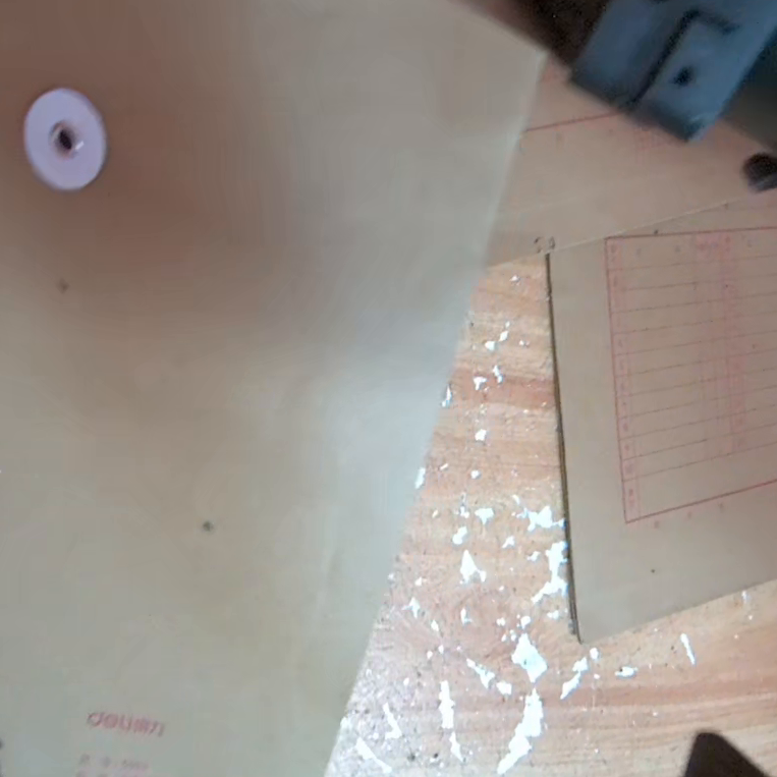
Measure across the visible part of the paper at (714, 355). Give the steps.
Real span ≈ 19.3 cm
Opposite edges: (704, 214), (731, 590)
Span in the image = √((731 - 704)² + (590 - 214)²) = 377 px
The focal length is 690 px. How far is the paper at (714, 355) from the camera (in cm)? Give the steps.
Depth = focal length · real span / span in the image = 690 · 19.3 / 377 = 35.3 cm
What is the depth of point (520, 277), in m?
0.320
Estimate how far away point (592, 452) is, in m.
0.337
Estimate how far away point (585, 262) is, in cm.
33.2
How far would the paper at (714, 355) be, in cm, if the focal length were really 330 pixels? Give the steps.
Depth = focal length · real span / span in the image = 330 · 19.3 / 377 = 16.9 cm
